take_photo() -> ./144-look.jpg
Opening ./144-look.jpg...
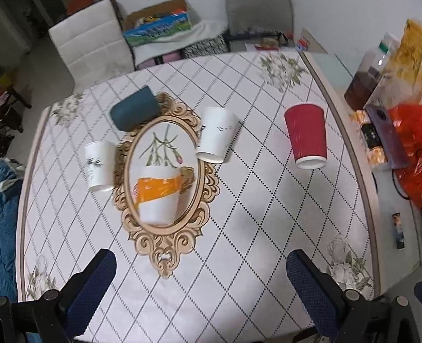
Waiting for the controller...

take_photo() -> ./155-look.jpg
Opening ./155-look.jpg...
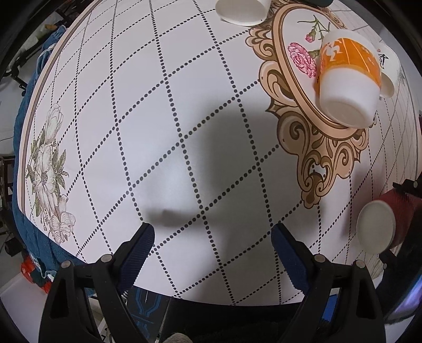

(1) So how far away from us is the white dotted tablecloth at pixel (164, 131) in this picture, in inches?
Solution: Looks like 7.6 inches.
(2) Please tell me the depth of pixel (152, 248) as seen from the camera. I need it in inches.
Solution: I'd say 8.2 inches.
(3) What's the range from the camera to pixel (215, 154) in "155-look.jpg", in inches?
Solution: Estimated at 7.8 inches.
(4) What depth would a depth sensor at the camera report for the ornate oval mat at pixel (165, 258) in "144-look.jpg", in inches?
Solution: Close to 13.5 inches.
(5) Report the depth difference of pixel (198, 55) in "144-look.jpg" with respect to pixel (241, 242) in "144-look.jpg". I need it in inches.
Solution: That's about 25.9 inches.
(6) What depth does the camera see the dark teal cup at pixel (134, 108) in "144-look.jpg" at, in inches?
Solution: It's roughly 16.3 inches from the lens.
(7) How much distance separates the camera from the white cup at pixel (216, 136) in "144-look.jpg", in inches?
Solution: It's roughly 14.5 inches from the lens.
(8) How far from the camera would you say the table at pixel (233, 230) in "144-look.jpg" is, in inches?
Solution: About 14.0 inches.
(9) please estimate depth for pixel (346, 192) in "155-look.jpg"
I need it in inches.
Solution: That's 8.2 inches.
